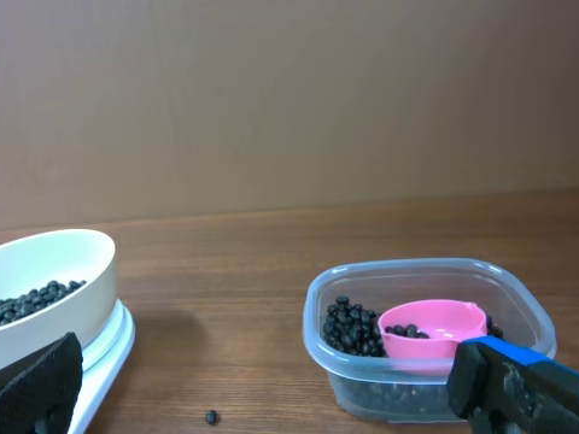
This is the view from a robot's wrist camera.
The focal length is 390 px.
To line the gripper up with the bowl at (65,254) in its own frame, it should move 220 mm to the left and 136 mm down.
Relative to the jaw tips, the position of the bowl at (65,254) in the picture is higher.
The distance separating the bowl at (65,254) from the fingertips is 383 mm.
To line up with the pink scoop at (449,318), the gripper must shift right.
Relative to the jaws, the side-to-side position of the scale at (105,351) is 147 mm to the left.
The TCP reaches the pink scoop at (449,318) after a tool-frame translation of 137 mm to the right, 128 mm down and 172 mm forward.
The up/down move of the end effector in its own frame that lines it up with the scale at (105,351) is 177 mm down.
